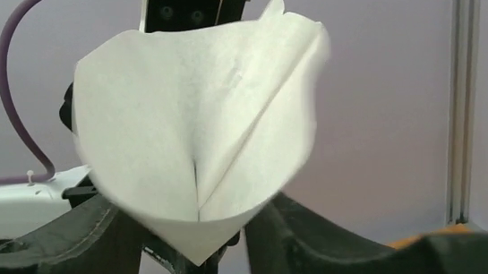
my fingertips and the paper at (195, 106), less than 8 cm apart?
yes
